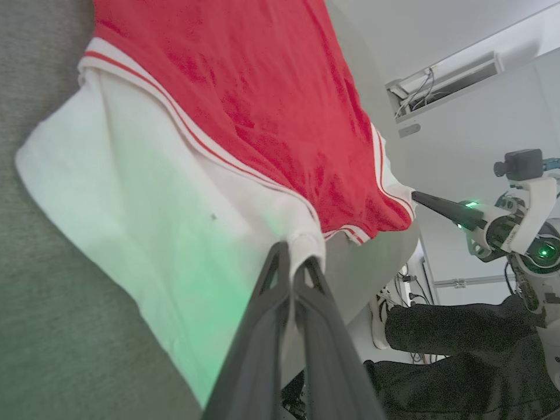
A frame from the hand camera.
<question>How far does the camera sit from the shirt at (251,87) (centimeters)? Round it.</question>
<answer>It's 21 cm away.</answer>
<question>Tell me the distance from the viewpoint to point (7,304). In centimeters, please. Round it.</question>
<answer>Close to 11 cm.</answer>
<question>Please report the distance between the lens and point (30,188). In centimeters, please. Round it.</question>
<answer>Point (30,188) sits about 11 cm away.</answer>
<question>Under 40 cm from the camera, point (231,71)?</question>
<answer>Yep</answer>
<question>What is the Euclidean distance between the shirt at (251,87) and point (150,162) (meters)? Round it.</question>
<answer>Around 0.11 m.</answer>
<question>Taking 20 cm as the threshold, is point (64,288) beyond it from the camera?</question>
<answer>Nope</answer>
